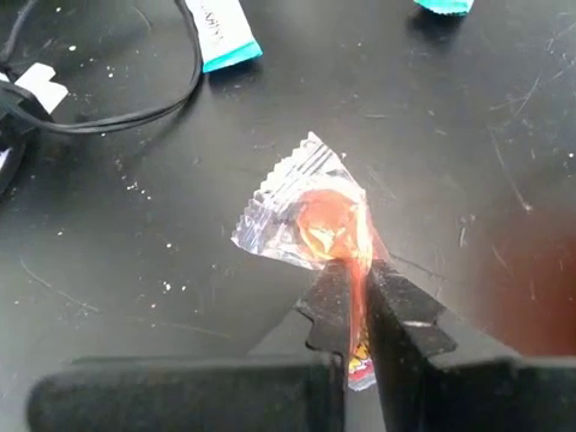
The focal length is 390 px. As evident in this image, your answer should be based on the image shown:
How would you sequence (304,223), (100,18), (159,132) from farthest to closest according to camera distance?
1. (100,18)
2. (159,132)
3. (304,223)

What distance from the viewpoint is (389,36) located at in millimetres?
231

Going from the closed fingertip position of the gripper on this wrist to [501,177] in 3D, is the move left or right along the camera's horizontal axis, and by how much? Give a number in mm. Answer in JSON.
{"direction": "right", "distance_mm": 98}

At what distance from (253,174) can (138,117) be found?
65 mm

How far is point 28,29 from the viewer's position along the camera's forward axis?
23.7 cm

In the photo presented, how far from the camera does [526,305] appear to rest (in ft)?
0.615

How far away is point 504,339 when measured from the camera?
18.4 cm

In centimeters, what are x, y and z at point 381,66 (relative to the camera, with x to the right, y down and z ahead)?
(5.5, -8.9, 22.5)

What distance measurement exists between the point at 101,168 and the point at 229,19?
0.107 meters

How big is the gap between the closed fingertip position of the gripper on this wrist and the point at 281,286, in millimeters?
91

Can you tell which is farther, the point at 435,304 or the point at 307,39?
the point at 307,39

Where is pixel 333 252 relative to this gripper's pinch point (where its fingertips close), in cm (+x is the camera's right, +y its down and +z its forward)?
(-0.7, -0.7, 0.1)

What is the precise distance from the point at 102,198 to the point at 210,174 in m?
0.056

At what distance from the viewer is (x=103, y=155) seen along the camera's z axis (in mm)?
215

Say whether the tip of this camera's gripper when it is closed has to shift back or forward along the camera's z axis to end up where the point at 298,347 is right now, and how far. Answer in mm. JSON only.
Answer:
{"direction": "back", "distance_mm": 47}

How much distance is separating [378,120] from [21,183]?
192 mm

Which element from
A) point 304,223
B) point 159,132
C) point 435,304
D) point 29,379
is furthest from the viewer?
point 159,132

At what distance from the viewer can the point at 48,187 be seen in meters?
0.211

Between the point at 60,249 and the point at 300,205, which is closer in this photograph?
the point at 300,205

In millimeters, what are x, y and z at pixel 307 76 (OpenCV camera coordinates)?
(12, -81, 225)

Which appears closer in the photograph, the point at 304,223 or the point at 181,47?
the point at 304,223

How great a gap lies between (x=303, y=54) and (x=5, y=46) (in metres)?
0.169

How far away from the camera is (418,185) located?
20.6cm

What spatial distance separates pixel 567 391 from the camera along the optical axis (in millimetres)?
32

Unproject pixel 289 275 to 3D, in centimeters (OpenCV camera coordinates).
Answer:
(0.1, 3.0, 19.5)

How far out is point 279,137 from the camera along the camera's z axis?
215 millimetres

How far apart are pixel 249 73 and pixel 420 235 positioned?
5.23 inches
